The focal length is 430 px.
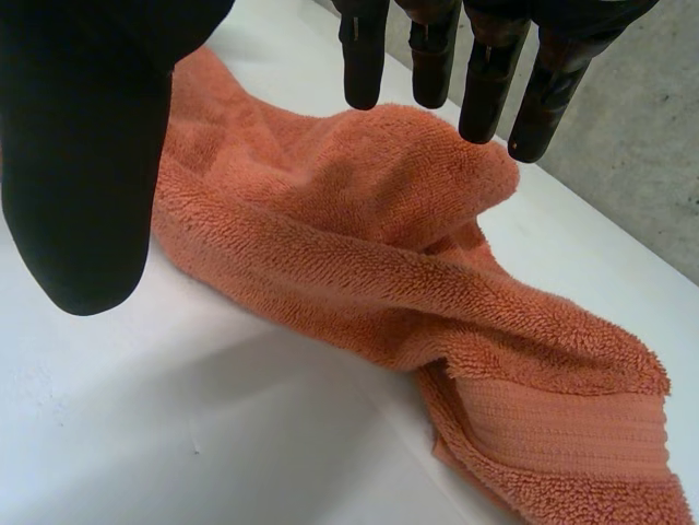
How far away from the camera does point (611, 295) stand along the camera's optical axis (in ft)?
1.343

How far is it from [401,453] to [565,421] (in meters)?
0.067

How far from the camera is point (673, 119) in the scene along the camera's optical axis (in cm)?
52.7

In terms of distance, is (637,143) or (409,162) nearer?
(409,162)

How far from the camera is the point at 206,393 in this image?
0.167m

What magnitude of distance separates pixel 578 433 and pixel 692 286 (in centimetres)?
51.4

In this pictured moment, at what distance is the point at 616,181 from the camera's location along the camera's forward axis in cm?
58.2

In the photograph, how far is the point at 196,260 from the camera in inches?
7.45

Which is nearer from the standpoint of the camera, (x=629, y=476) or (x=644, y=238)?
(x=629, y=476)

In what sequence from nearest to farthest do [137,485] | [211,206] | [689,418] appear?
1. [137,485]
2. [211,206]
3. [689,418]

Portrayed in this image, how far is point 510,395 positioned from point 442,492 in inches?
2.08

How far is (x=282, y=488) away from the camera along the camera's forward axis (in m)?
0.153

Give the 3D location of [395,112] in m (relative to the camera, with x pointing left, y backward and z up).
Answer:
(-0.025, -0.212, 0.072)

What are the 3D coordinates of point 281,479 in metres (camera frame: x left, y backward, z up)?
(0.023, -0.155, -0.080)

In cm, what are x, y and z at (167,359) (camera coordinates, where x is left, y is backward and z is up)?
(7.0, -17.0, -4.0)

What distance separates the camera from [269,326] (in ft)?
0.656

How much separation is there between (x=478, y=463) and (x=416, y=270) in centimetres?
8.1

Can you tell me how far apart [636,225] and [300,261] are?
1.905 ft

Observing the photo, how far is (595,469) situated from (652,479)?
0.021 metres

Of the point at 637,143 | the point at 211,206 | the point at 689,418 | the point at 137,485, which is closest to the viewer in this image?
the point at 137,485

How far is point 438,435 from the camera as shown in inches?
7.69

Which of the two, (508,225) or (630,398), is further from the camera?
(508,225)

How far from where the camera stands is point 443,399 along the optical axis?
0.193 m
